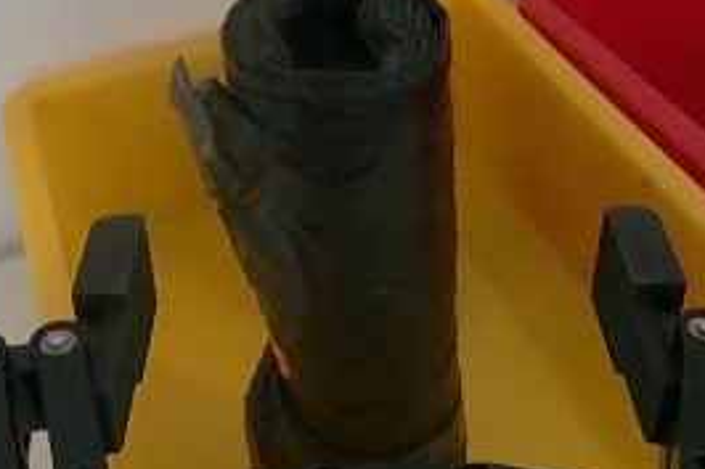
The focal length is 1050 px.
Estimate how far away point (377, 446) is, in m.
0.223
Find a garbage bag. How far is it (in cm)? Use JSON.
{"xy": [345, 200], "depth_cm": 17.9}
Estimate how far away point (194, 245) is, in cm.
38.4
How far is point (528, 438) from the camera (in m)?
0.313
